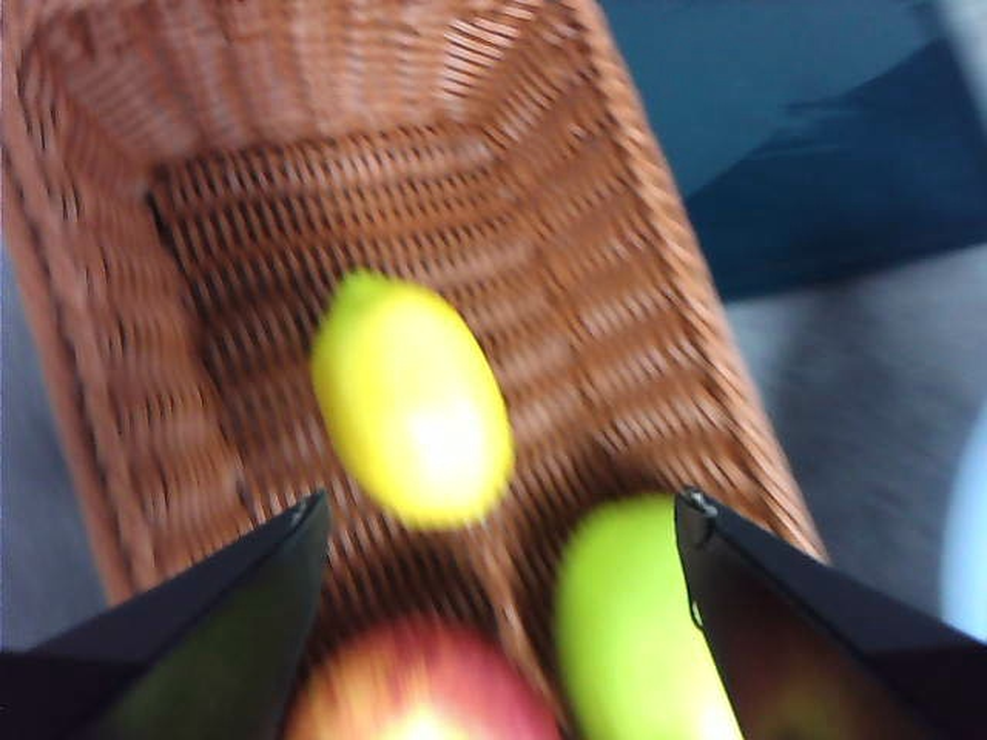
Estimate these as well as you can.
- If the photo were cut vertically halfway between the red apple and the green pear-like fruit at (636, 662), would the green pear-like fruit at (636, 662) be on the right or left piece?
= right
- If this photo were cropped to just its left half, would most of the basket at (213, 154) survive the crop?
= yes
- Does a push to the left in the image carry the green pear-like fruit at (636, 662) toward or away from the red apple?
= toward
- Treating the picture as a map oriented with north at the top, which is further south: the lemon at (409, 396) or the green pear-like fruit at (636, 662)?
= the green pear-like fruit
